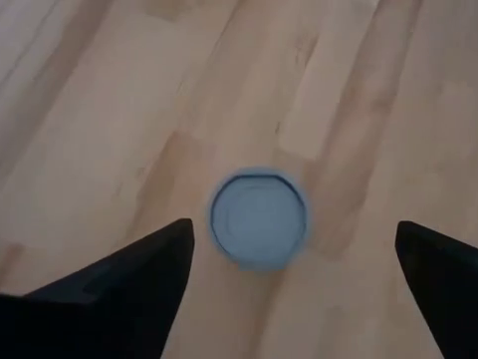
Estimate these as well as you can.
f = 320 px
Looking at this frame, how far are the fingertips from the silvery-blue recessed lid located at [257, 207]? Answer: approximately 105 millimetres
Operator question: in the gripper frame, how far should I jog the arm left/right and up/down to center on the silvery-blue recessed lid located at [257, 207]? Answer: left 20 millimetres, down 33 millimetres
